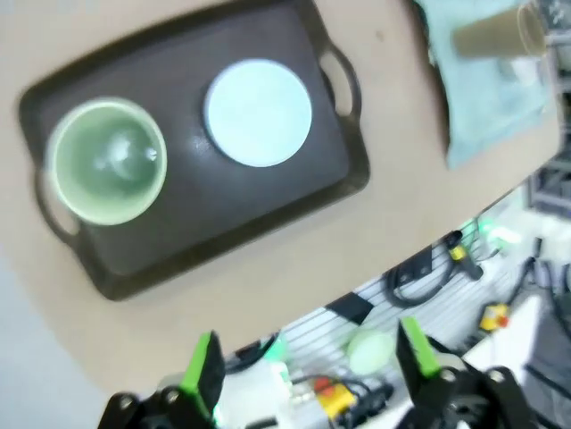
### the depth at the green cup near (107,161)?
Around 12.3 inches.

### which one is more distant the spot at (478,337) or the spot at (75,56)
The spot at (478,337).

### So how far away from us is the spot at (177,143) in this picture?
Around 13.8 inches.

